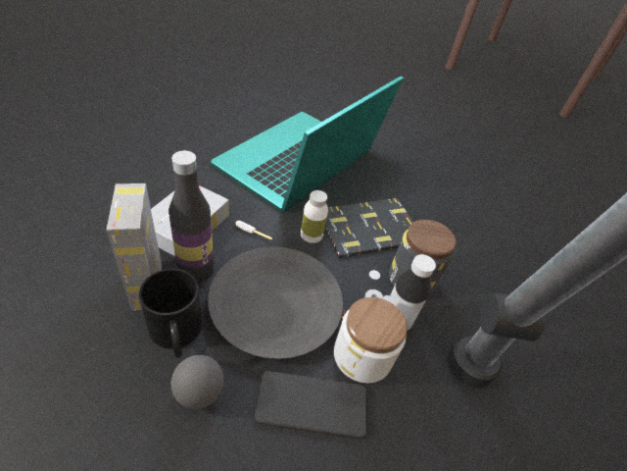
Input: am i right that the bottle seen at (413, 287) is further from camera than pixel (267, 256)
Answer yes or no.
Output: No
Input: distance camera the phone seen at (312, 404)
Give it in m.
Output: 0.583
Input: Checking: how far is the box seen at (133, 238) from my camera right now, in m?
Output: 0.546
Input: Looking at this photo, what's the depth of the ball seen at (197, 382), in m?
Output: 0.527
